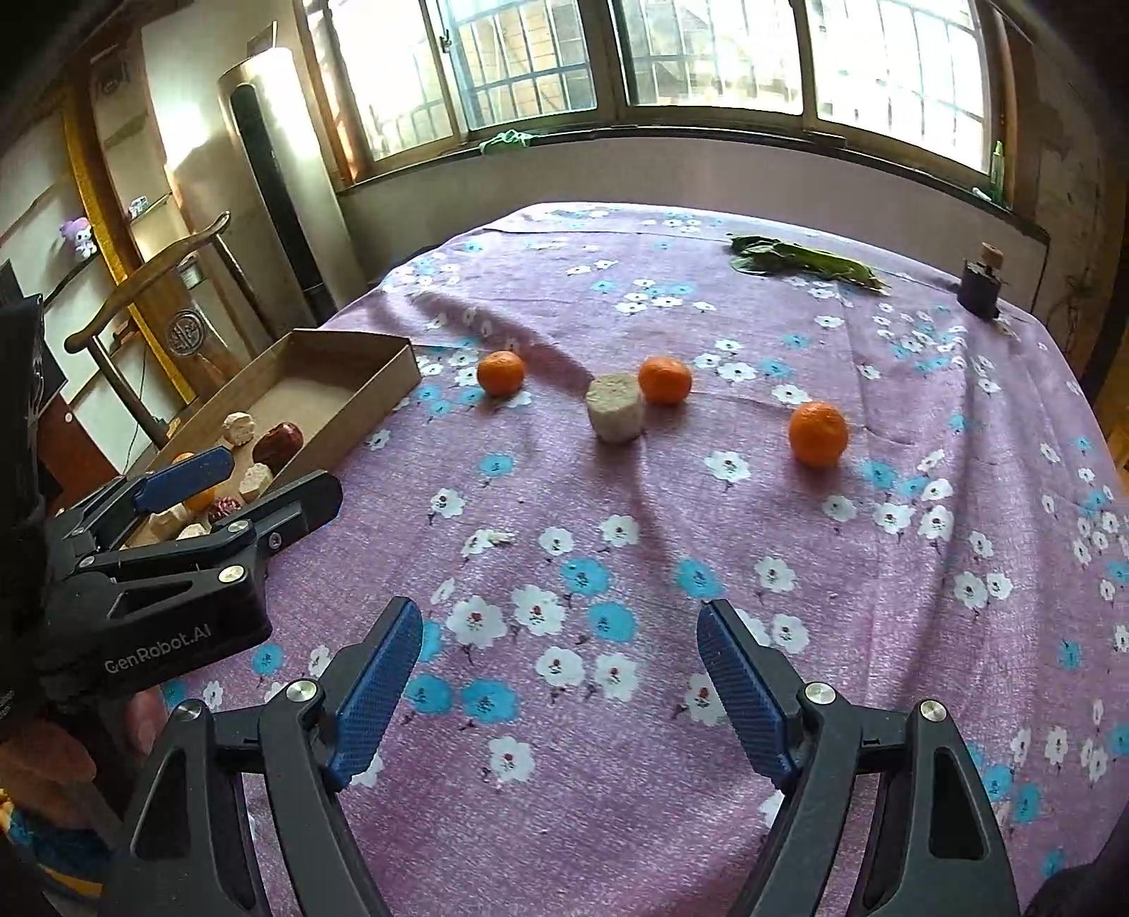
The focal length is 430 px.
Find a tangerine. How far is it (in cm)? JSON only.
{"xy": [499, 370], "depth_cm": 29.2}
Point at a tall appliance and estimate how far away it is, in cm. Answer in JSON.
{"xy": [300, 262], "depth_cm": 148.8}
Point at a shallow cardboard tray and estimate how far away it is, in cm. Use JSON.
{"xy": [335, 383], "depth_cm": 36.4}
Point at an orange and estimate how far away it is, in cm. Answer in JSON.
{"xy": [817, 431], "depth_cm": 20.3}
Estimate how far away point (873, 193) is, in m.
0.710
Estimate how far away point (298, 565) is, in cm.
23.4
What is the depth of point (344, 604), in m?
0.211
